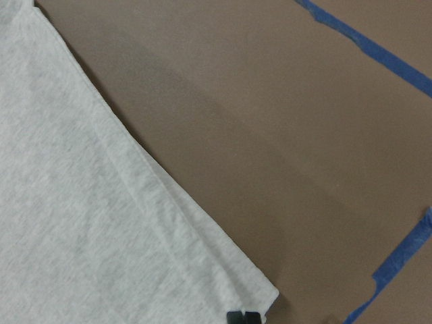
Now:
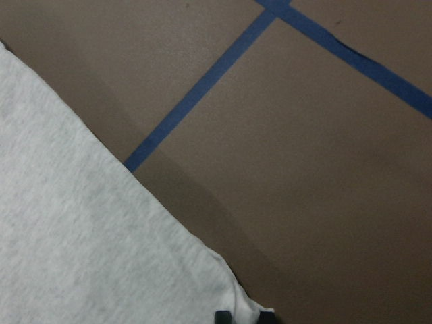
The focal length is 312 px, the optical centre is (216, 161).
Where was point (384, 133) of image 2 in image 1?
out of view
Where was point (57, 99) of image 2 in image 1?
out of view
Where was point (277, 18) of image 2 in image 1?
out of view
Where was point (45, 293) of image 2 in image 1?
out of view
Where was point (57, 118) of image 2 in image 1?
out of view
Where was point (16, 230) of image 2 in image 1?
out of view
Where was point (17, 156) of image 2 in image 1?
out of view
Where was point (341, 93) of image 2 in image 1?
out of view
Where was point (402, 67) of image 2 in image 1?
out of view
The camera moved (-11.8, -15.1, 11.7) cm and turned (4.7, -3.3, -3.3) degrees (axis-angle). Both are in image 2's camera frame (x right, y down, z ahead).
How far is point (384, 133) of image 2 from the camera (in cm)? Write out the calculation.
Match in image 1: out of view, so can't triangulate
Depth by eye ≈ 16.6 cm
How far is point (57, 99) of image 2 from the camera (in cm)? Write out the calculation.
Match in image 1: out of view, so can't triangulate
Depth by eye ≈ 21.5 cm
